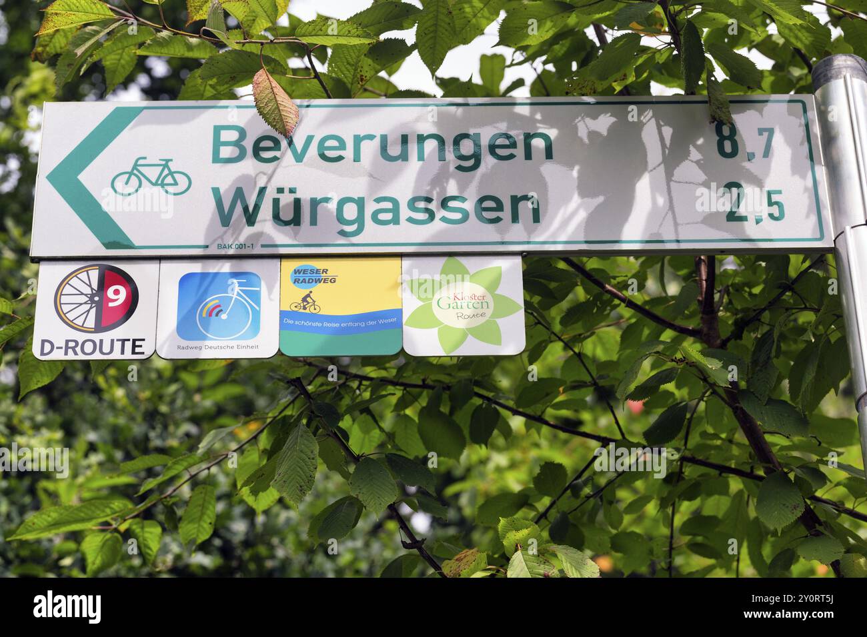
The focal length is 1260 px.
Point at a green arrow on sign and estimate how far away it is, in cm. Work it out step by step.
Location: (78, 188)
Edge pixels: (94, 235), (113, 110)
Size in pixels = √((113 − 94)² + (235 − 110)²) = 126 px
True size ≈ 15.4 cm
Depth = focal length × true size / size in pixels = 1260 × 15.4 / 126 = 154.0 cm
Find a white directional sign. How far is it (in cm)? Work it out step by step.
Location: (432, 180)
Edge pixels: (37, 186), (820, 174)
Size in pixels = √((820 − 37)² + (186 − 174)²) = 783 px
True size ≈ 95.8 cm
Depth = focal length × true size / size in pixels = 1260 × 95.8 / 783 = 154.2 cm
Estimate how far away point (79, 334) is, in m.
1.475
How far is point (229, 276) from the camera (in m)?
1.500
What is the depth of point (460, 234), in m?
1.517
